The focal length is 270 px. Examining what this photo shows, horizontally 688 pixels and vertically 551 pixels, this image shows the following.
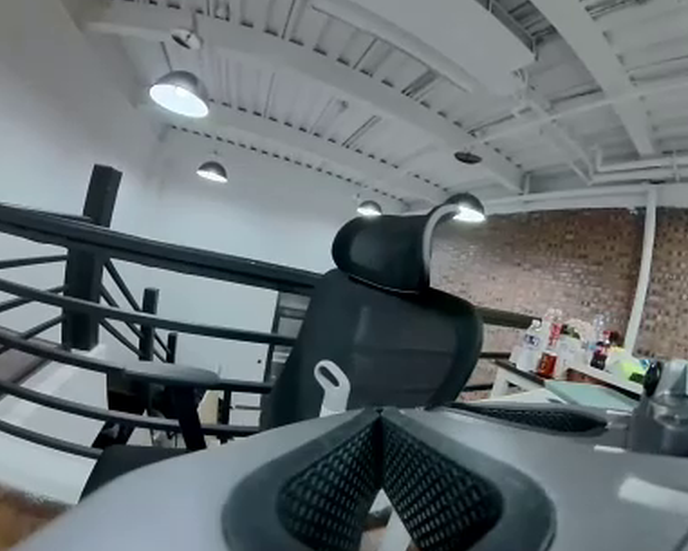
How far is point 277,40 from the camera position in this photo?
84.11 inches

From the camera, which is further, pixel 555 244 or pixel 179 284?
pixel 179 284

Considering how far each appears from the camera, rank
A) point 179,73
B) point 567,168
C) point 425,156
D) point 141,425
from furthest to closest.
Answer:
point 425,156, point 567,168, point 179,73, point 141,425

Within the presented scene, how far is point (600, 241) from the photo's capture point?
2.37 m

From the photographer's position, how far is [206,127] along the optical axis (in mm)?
4647

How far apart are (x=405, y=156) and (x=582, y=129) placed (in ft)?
8.92

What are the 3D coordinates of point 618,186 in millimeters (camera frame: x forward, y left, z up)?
(2112, -3042, 1030)

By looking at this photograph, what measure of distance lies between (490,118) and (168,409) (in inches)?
233.37

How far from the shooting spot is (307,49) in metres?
2.24

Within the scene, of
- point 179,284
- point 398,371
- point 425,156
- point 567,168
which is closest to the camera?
point 398,371

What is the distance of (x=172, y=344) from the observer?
4.12m

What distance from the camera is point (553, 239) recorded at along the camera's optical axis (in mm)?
2974

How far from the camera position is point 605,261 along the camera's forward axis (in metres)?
2.28

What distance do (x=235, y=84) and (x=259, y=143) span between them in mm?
1990

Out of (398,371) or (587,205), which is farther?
(587,205)

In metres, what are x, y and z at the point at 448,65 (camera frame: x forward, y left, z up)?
(1.703, -0.765, 1.624)

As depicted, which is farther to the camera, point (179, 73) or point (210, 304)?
point (210, 304)

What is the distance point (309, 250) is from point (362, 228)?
5.47 m

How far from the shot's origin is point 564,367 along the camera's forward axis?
92.8 centimetres

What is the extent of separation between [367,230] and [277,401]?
451mm

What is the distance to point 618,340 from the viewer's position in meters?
1.99

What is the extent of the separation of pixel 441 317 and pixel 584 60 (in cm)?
219.3

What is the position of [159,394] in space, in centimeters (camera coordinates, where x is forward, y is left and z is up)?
(365.4, 287.9, -181.0)
